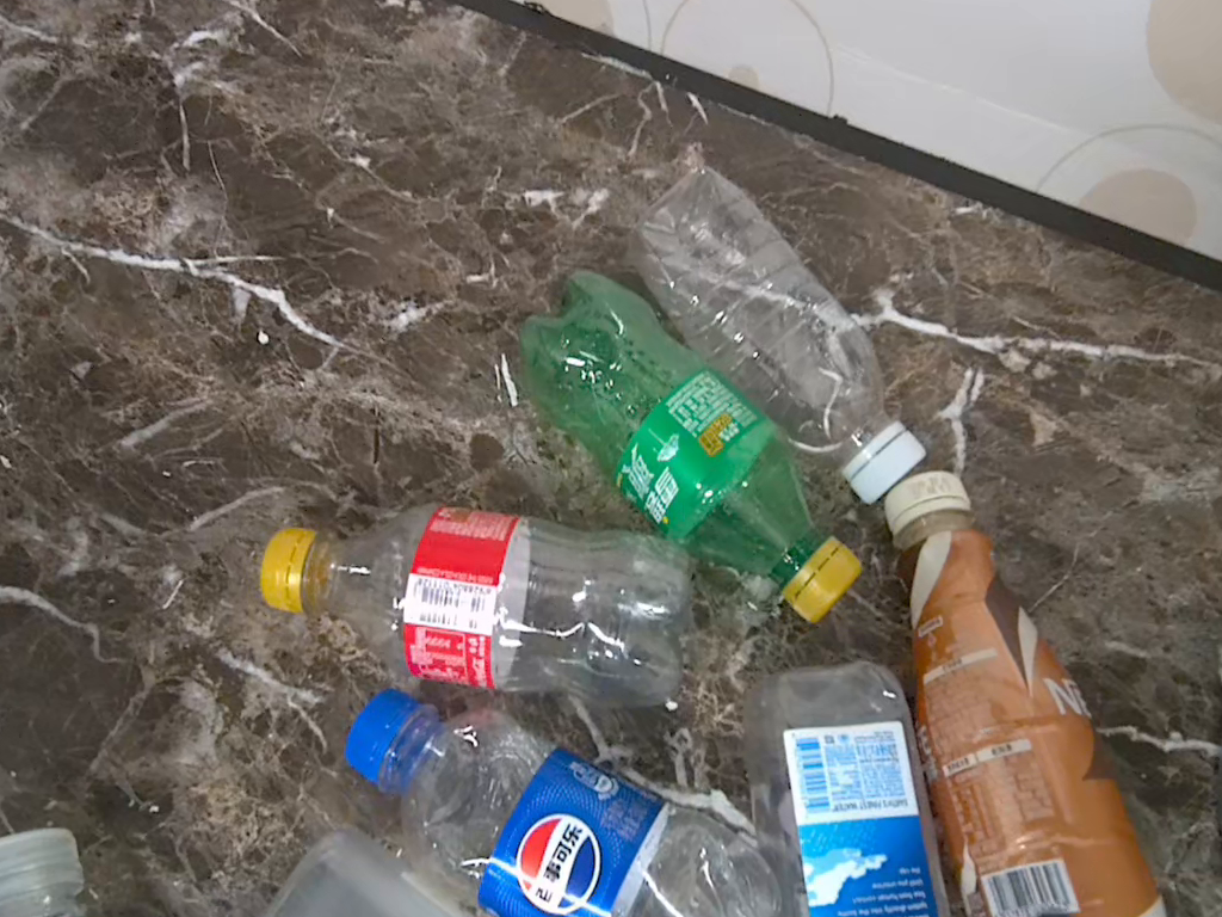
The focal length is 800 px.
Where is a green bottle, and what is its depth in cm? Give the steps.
Position in the image: (686, 444)
Edge pixels: (554, 317), (837, 600)
Apparent span = √((837 − 554)² + (600 − 317)²) = 400 px
Actual span ≈ 15.0 cm
Distance from the camera = focal length × actual span ÷ apparent span = 800 × 15.0 ÷ 400 = 30.0 cm
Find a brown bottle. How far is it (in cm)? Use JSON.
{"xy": [1029, 807], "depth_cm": 25.6}
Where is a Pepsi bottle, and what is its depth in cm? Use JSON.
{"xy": [608, 878], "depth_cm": 24.7}
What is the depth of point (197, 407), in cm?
36.8
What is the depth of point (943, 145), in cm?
44.1
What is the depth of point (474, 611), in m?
0.276
